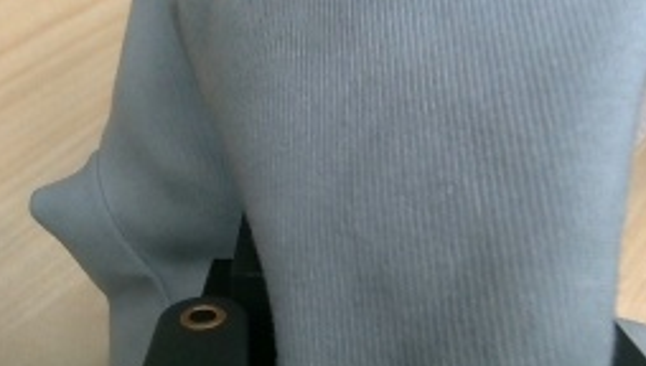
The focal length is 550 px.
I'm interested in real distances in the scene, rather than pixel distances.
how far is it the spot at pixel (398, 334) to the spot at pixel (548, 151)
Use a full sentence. The Euclidean distance from the spot at pixel (398, 334) to the spot at pixel (548, 151) measures 2.7 cm.
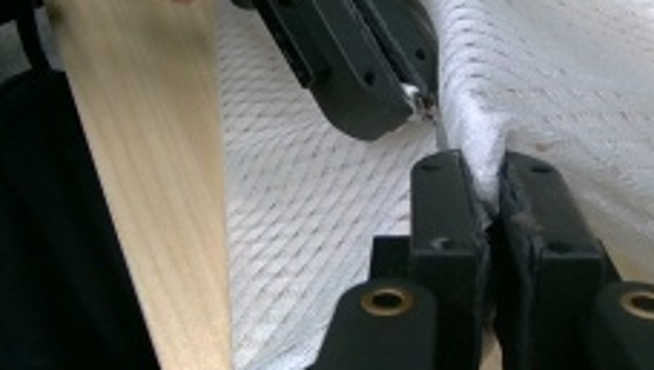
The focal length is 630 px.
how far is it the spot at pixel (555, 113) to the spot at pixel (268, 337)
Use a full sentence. The Euclidean distance from the spot at pixel (555, 113) to the spot at pixel (268, 337) measures 9.8 cm.
